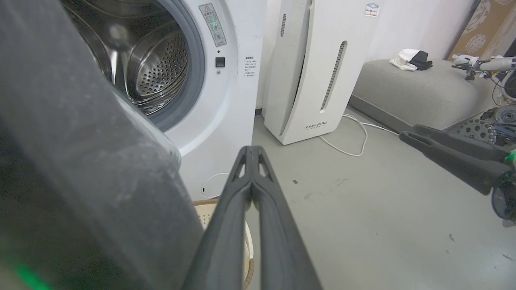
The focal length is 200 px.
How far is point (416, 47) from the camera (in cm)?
150.3
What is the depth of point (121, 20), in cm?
60.1
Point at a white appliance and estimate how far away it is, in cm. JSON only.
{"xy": [327, 27], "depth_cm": 68.6}
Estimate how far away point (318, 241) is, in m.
0.63
